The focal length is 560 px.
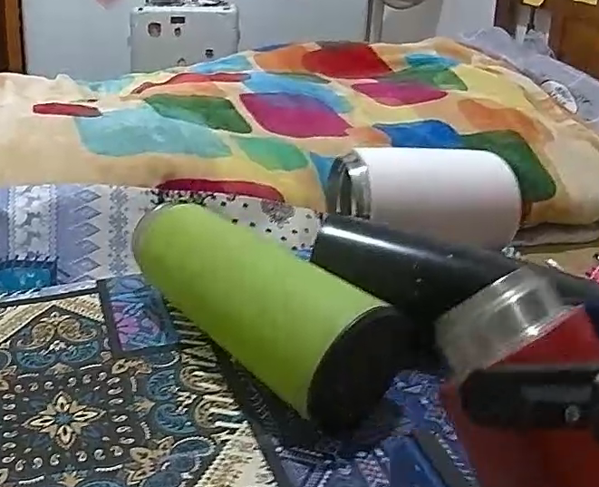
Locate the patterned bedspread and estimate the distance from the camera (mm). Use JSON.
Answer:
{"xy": [104, 429], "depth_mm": 243}

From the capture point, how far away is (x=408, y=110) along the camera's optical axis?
96.7cm

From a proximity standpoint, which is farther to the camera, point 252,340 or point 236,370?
point 236,370

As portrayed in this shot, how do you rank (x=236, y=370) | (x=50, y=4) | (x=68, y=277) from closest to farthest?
(x=236, y=370), (x=68, y=277), (x=50, y=4)

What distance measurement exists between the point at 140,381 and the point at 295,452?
9.2 centimetres

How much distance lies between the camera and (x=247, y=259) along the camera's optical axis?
284 millimetres

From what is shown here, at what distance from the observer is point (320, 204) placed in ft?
2.273

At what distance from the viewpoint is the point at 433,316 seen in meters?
0.298

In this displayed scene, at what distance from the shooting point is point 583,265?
874 millimetres

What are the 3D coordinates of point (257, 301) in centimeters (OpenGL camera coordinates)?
(-1.9, -2.7, -26.1)

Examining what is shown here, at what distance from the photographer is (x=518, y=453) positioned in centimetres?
15.8

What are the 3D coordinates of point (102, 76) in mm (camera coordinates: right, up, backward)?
(-743, 665, -2013)

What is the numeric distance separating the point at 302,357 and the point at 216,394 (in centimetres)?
6.7

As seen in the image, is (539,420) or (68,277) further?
(68,277)

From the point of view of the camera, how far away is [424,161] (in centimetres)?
38.8

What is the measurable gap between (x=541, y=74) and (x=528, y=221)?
600 mm

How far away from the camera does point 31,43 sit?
1841mm
